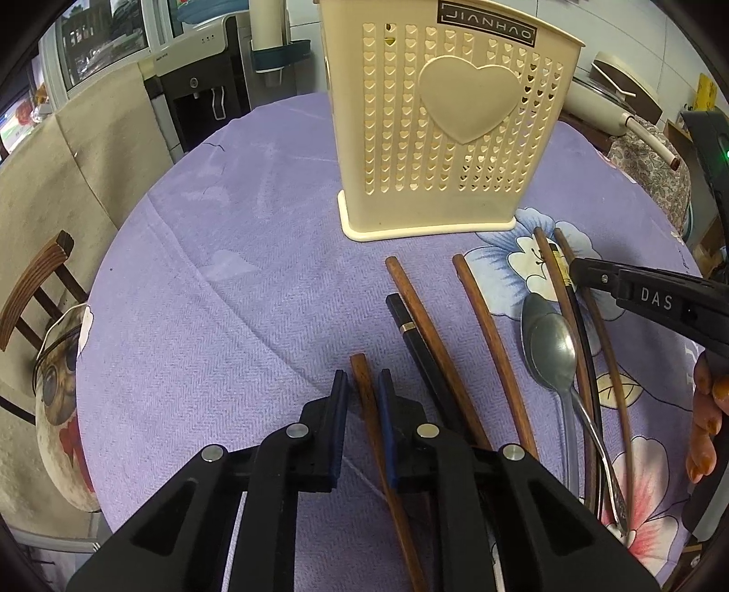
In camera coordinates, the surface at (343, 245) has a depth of 18 cm.
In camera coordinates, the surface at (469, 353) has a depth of 14 cm.
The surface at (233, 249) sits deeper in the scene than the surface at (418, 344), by 5 cm.
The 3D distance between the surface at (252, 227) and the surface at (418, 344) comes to 15 cm.
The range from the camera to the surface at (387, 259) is 16 cm.
